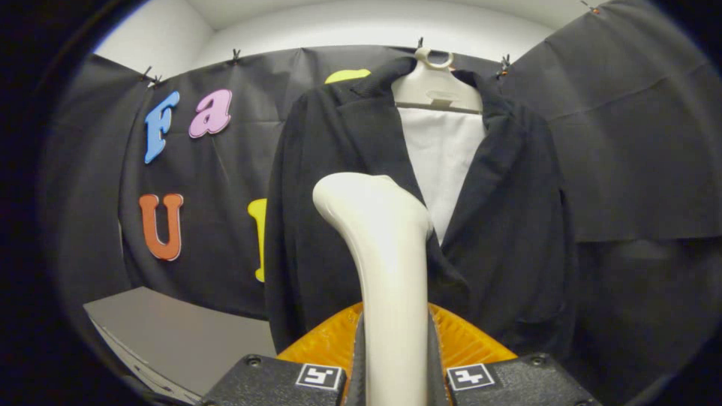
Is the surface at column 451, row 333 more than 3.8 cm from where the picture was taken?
Yes
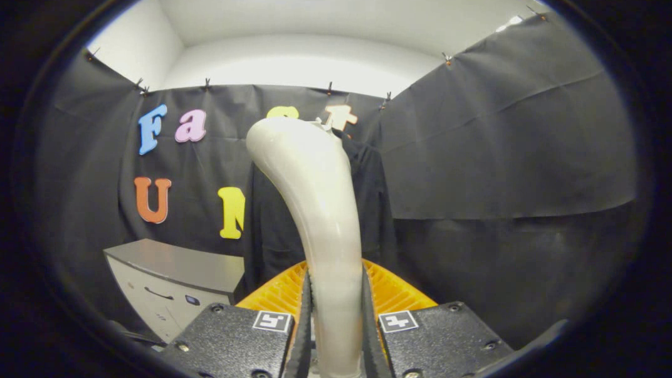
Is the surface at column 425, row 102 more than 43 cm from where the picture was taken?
Yes
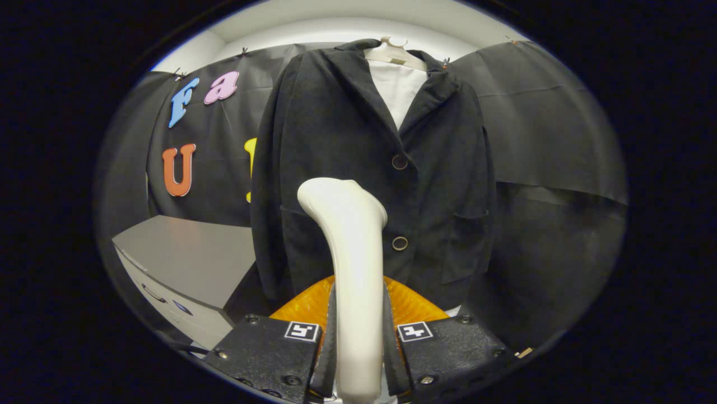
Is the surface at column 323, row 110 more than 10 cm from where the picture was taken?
Yes
